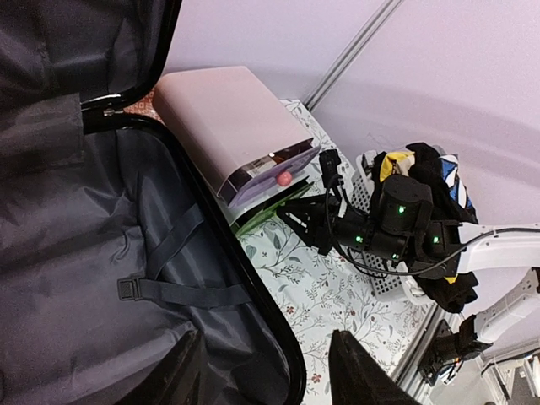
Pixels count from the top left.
**right shift needed to reach the luggage?**
nope

**How far must the jaws travel forward to reach the level of the luggage?**
19.7 centimeters

